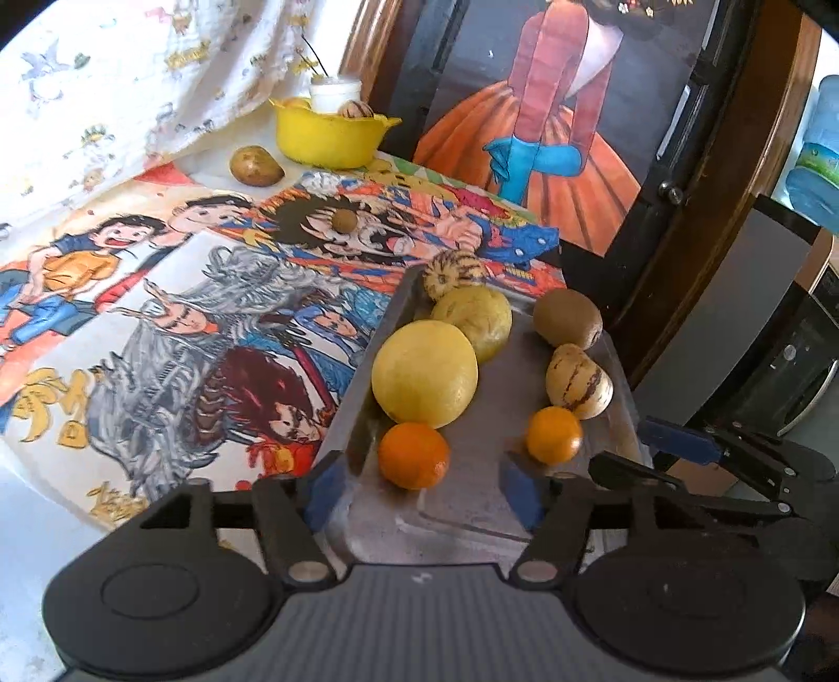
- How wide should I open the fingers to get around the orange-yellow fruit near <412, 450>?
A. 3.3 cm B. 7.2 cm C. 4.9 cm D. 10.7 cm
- A
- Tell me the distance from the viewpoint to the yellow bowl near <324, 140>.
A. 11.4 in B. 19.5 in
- B
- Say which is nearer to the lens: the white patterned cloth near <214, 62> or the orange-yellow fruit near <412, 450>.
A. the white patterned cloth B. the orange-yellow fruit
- B
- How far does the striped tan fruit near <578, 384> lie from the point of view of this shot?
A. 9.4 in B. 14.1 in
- A
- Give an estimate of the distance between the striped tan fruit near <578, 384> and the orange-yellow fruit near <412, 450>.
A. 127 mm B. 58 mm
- A
